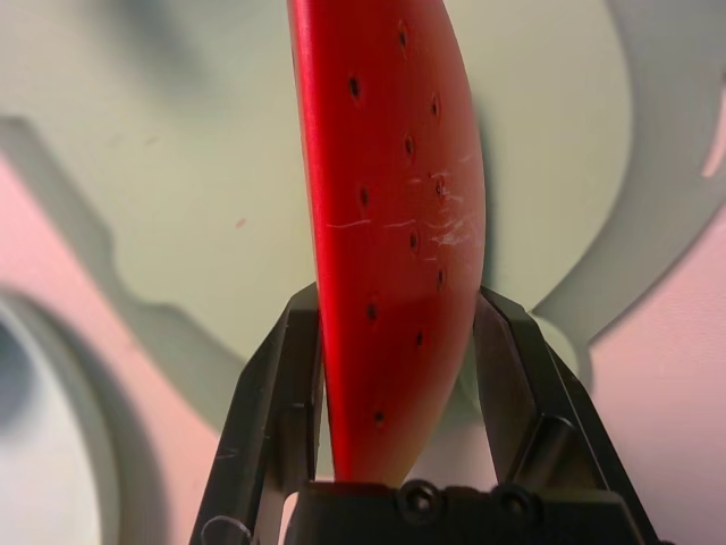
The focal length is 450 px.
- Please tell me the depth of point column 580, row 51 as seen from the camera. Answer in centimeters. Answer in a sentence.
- Point column 580, row 51 sits 13.0cm from the camera.
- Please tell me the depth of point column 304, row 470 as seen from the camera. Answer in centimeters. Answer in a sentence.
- Point column 304, row 470 sits 8.2cm from the camera.
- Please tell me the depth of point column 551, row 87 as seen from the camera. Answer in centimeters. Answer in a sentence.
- Point column 551, row 87 sits 13.3cm from the camera.
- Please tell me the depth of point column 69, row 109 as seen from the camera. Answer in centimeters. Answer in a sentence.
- Point column 69, row 109 sits 20.3cm from the camera.
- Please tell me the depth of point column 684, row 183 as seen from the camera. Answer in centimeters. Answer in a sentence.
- Point column 684, row 183 sits 12.4cm from the camera.
